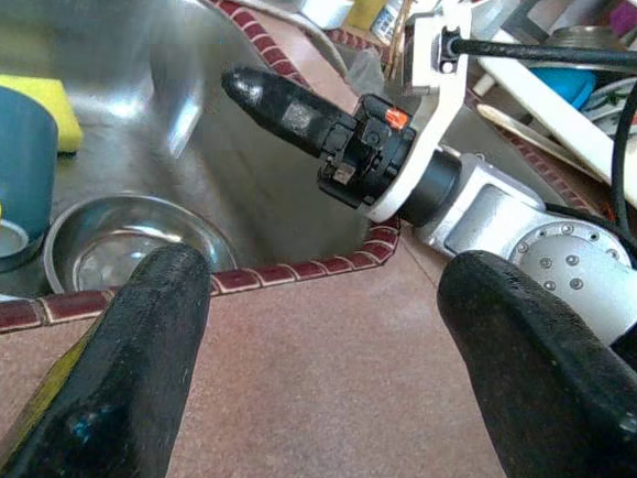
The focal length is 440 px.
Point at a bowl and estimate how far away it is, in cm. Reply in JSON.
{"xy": [100, 238], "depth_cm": 32.9}
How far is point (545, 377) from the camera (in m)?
0.066
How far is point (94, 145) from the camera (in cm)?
41.1
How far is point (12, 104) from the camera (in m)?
0.294
